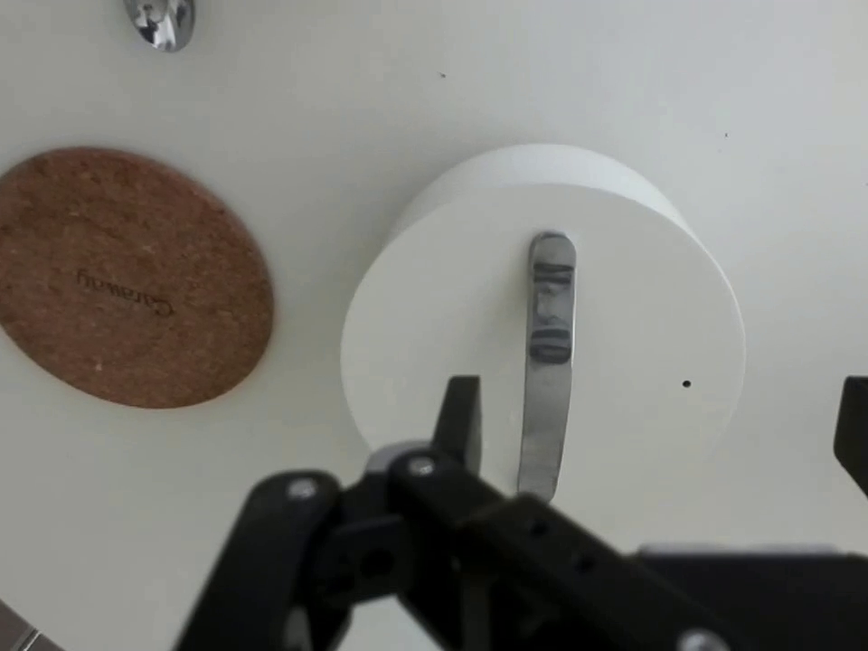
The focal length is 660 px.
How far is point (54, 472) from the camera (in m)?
0.513
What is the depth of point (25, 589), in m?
0.572
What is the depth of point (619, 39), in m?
0.380
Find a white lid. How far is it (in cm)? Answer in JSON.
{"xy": [637, 308], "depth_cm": 31.9}
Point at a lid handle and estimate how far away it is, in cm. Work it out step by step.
Pixel: (548, 376)
Endpoints: (525, 365), (572, 368)
Span in the image = √((572 − 525)² + (368 − 365)²) = 47 px
Physical span ≈ 2.1 cm
Depth = focal length × physical span / span in the image = 660 × 2.1 / 47 = 29.5 cm
